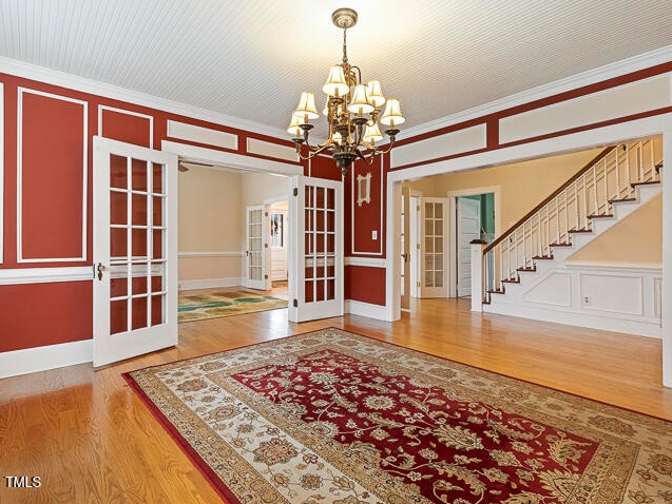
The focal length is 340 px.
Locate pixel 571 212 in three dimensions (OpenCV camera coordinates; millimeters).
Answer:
(3787, -636, 5536)

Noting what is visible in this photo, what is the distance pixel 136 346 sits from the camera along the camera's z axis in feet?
11.2

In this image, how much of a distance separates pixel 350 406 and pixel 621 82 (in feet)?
11.6

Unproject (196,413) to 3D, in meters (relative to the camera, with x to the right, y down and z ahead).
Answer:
(-0.92, 1.07, 2.28)

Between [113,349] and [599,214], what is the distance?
641 centimetres

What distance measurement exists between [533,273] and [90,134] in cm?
605

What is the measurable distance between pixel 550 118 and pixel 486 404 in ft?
9.21

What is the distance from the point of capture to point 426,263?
24.2ft

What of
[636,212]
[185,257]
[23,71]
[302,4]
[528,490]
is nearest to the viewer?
[528,490]

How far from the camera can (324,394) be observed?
258cm

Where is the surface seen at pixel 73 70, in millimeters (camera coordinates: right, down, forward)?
(-2384, -1653, 3133)

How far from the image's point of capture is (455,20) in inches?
95.6

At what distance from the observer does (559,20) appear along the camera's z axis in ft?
7.98

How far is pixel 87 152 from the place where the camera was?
334cm

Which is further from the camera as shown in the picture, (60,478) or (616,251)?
(616,251)

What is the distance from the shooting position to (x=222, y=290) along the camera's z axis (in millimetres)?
8247

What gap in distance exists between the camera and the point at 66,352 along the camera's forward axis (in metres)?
3.24

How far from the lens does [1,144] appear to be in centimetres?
293

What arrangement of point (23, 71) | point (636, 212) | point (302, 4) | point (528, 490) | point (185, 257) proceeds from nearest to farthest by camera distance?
point (528, 490) → point (302, 4) → point (23, 71) → point (636, 212) → point (185, 257)

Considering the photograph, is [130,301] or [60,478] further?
[130,301]

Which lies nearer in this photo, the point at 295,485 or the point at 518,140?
the point at 295,485

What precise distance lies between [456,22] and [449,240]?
5.54 meters

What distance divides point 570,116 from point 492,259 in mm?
4012
